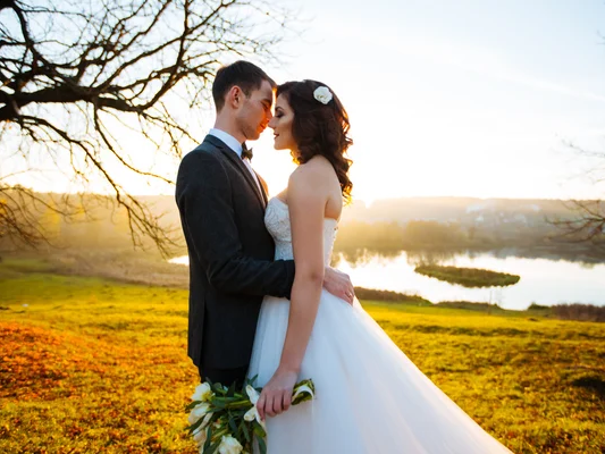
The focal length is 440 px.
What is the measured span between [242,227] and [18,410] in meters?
5.37

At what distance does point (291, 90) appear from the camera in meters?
2.20

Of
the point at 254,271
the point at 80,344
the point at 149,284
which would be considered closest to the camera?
the point at 254,271

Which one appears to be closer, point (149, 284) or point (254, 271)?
point (254, 271)

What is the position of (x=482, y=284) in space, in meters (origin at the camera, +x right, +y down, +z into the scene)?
(18.88, 5.99, 46.40)

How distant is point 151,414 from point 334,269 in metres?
5.26

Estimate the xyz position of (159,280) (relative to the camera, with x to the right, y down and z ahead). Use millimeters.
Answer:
(-12079, 4549, 37423)

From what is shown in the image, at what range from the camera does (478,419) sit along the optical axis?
684 cm

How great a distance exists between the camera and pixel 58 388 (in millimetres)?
7269

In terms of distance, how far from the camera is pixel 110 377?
8.43 metres

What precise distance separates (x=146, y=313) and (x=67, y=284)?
611 inches

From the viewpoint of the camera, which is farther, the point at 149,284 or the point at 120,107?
the point at 149,284

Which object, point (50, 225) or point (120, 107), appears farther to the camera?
point (50, 225)

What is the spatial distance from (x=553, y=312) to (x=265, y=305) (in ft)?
108

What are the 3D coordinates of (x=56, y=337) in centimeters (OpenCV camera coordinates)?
(-619, 278, 1113)

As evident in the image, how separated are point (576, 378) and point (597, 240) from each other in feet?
10.1

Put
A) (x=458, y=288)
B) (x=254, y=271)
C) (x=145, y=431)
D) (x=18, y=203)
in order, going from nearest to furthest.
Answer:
(x=254, y=271) → (x=145, y=431) → (x=18, y=203) → (x=458, y=288)

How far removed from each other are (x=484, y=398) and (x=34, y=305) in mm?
21887

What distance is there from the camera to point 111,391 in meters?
7.47

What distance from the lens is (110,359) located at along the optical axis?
10.3 m

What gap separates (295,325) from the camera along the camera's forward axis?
6.23 feet

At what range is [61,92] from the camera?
5.70 metres

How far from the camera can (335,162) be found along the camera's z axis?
85.8 inches
